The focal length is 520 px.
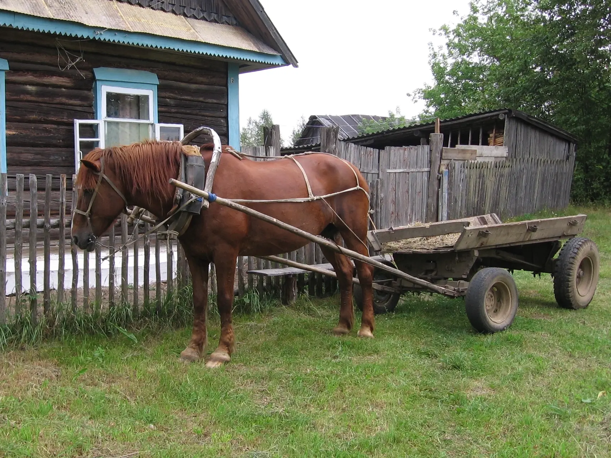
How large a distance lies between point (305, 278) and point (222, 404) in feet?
12.5

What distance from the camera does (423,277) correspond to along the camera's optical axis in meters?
5.72

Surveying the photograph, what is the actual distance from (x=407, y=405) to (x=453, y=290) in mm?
2001

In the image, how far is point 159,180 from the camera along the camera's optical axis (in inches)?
168

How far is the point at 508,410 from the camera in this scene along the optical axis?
11.4 feet

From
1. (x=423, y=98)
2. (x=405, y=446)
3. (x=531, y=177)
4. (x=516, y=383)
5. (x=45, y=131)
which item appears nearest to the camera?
(x=405, y=446)

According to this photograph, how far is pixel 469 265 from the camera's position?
5285 millimetres

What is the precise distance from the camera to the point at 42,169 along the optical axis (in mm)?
7582

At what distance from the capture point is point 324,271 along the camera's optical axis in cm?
563

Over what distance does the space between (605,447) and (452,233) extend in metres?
3.00

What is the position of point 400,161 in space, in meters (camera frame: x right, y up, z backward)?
(1.91, 1.36, -10.52)

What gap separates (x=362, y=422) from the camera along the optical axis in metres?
3.35

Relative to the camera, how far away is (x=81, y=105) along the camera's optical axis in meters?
7.91

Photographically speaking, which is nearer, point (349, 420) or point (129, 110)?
point (349, 420)

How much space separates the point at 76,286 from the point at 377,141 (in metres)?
13.7

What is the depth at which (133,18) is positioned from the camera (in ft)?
26.1

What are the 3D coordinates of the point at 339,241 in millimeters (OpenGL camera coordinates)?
(384, -138, -5828)

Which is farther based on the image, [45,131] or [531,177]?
[531,177]

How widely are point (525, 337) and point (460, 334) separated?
599 mm

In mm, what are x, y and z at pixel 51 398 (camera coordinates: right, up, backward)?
(-1756, -1170, -3607)

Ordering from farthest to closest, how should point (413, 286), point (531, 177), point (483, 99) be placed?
point (483, 99) → point (531, 177) → point (413, 286)

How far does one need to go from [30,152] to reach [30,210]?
3314 mm

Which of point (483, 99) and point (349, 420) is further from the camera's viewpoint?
point (483, 99)
